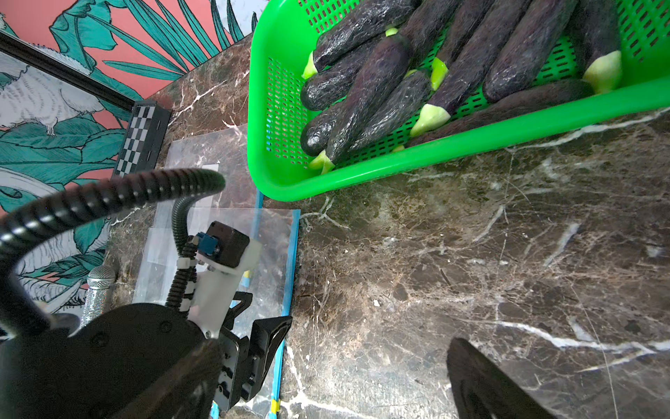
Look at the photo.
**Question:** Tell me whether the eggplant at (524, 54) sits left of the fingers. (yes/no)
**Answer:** no

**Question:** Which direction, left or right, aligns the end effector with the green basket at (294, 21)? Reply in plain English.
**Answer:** It's left for the green basket at (294, 21).

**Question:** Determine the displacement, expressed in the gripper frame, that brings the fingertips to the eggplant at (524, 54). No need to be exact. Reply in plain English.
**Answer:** In the end effector's own frame, reaching the eggplant at (524, 54) takes a move of 17 centimeters right, 11 centimeters up and 18 centimeters forward.

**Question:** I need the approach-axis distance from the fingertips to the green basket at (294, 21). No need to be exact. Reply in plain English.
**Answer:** 32 centimeters in the pointing direction.

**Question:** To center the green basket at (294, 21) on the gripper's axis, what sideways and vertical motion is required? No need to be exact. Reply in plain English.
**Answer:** Move the gripper 5 centimeters left and 16 centimeters up.

